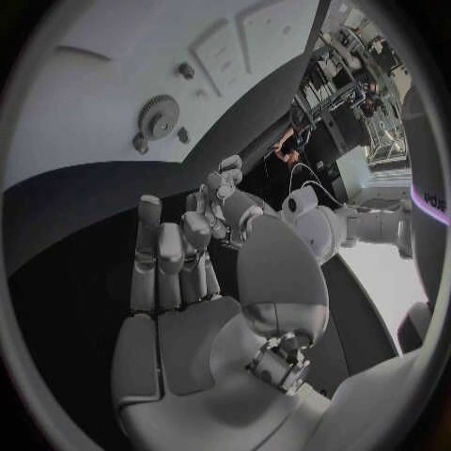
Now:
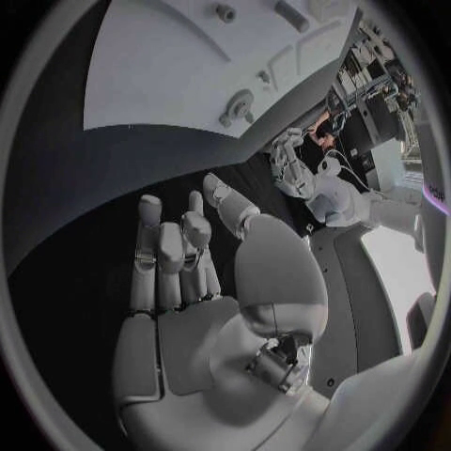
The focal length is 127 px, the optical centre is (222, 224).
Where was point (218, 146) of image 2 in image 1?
[155, 174]
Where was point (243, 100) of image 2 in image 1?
[159, 110]
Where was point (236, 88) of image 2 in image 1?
[143, 95]
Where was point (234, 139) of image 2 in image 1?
[175, 165]
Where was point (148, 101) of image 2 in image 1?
out of view
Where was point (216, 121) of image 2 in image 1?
[129, 146]
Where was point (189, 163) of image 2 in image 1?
[120, 200]
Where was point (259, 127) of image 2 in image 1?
[210, 146]
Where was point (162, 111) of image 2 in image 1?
[41, 153]
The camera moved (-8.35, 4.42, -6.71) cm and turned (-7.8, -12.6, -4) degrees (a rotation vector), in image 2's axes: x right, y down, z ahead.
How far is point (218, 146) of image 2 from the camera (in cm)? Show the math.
Same point in image 1: (155, 174)
Lens distortion: too large to triangulate
Depth by eye: about 36.3 cm
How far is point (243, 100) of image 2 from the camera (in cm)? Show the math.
Same point in image 1: (159, 110)
Lens distortion: too large to triangulate
Depth by eye: about 18.7 cm
